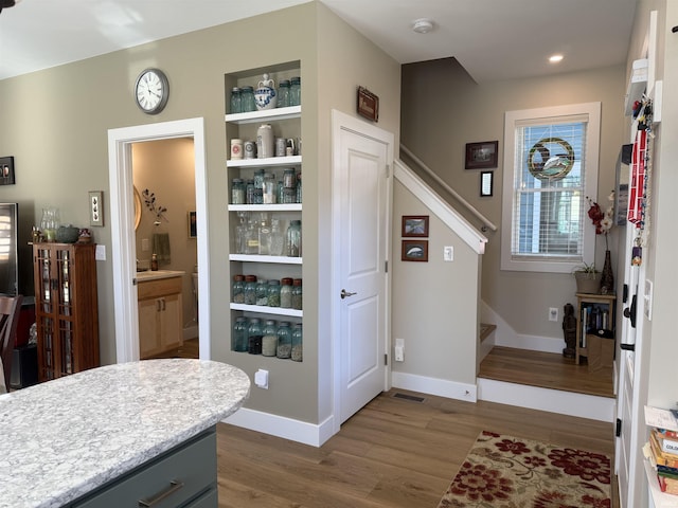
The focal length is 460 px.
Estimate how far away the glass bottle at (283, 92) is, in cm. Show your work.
Edges: (283, 80), (283, 107)
Physical size ≈ 17.1 cm
Apparent size = 107 - 80 = 27 px
Depth = focal length · physical size / apparent size = 460 · 17.1 / 27 = 291.3 cm
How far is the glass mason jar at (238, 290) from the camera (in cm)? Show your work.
Edges: (238, 274), (238, 303)
Physical size ≈ 19.7 cm
Apparent size = 303 - 274 = 29 px
Depth = focal length · physical size / apparent size = 460 · 19.7 / 29 = 312.5 cm
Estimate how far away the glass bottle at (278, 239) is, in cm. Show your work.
Edges: (278, 219), (276, 255)
Physical size ≈ 24.1 cm
Apparent size = √((278 - 276)² + (255 - 219)²) = 36 px
Depth = focal length · physical size / apparent size = 460 · 24.1 / 36 = 307.9 cm
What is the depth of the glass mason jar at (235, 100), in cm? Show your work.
Edges: (235, 86), (235, 113)
Physical size ≈ 17.6 cm
Apparent size = 113 - 86 = 27 px
Depth = focal length · physical size / apparent size = 460 · 17.6 / 27 = 299.9 cm
